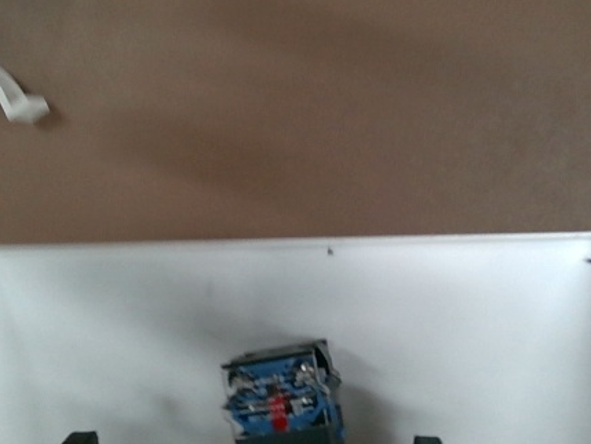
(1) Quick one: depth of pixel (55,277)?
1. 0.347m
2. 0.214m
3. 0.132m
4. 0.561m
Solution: 2
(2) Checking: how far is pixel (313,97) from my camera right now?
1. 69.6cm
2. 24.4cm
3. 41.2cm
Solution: 3
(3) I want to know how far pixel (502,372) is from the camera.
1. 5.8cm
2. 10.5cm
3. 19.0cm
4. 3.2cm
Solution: 3
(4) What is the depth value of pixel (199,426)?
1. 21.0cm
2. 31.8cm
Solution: 1
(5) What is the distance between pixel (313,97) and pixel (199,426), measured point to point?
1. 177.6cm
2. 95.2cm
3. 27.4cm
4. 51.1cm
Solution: 3
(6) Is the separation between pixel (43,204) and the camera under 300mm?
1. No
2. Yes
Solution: 1
